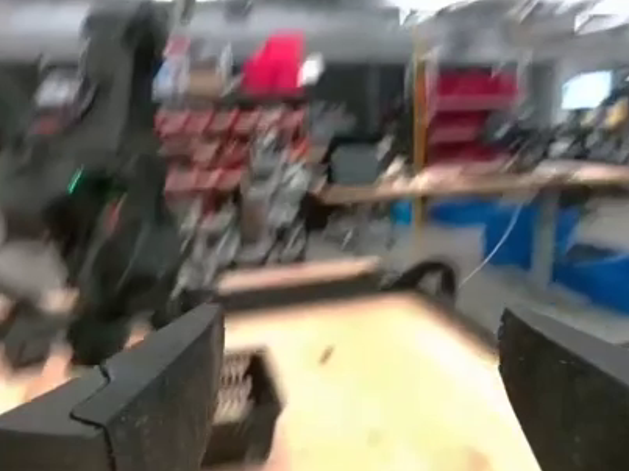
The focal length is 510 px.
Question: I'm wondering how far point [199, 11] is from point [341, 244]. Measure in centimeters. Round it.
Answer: Roughly 222 centimeters in a straight line.

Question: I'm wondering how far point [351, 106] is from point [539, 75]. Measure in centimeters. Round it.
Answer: Roughly 185 centimeters in a straight line.

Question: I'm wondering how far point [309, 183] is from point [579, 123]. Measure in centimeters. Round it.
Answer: Roughly 367 centimeters in a straight line.

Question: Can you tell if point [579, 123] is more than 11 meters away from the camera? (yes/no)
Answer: no

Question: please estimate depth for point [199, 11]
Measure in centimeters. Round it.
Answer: Looks like 407 centimeters.

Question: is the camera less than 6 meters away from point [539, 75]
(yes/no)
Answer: yes

